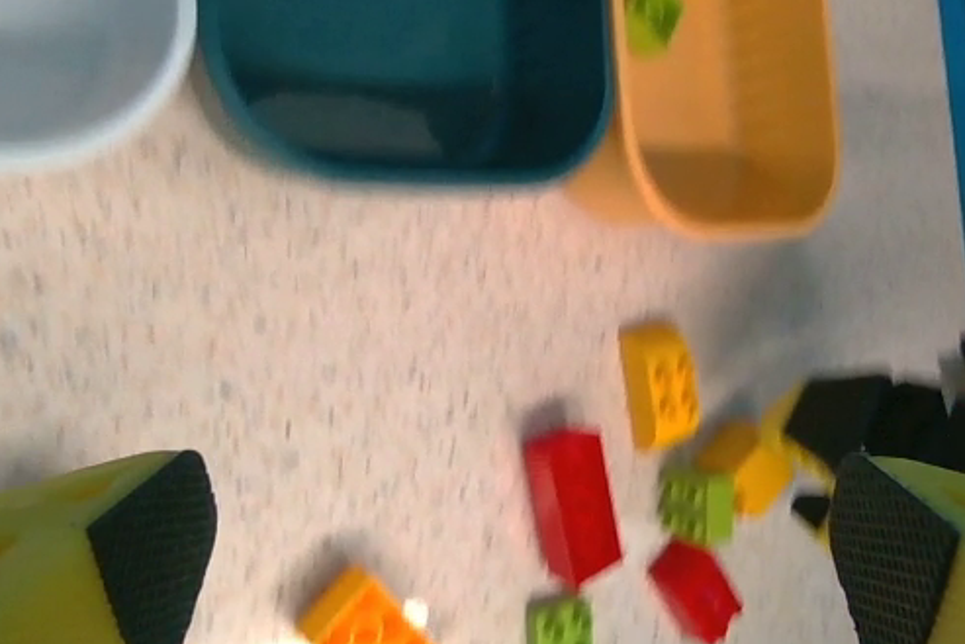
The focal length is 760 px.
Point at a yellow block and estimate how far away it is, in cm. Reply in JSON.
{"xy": [660, 386], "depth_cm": 38.0}
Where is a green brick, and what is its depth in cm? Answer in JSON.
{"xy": [560, 625], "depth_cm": 34.3}
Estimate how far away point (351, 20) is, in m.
0.321
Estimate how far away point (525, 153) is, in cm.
32.5
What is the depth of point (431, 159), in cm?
33.6
